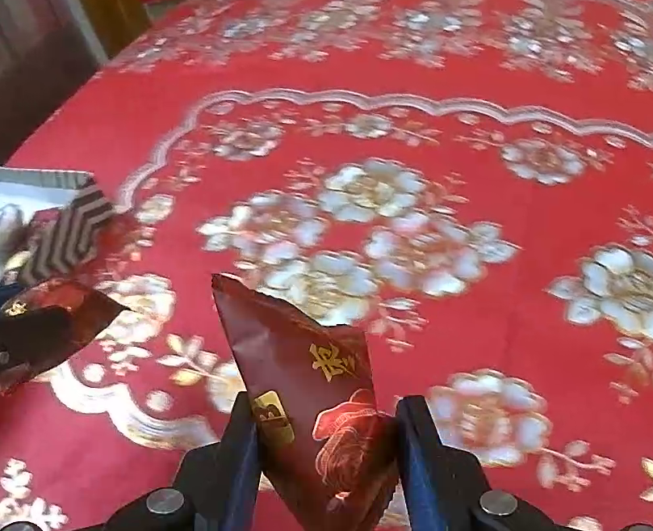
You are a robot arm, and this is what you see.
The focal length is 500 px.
Between the spot at (450, 7) and the spot at (475, 146), the one that lies farther from the camera is the spot at (450, 7).
Between the spot at (254, 344) and the spot at (458, 218), the one closer to the camera is the spot at (254, 344).
The camera sees the spot at (108, 187) at a depth of 359 mm.
From the viewpoint of this photo, the spot at (241, 479) is 88 mm away.
Looking through the camera, the spot at (0, 164) is about 636 mm away.
The distance from the spot at (475, 146) to the spot at (0, 164) is 688 mm.
From the spot at (241, 479) to the spot at (254, 344) it is 33 mm.
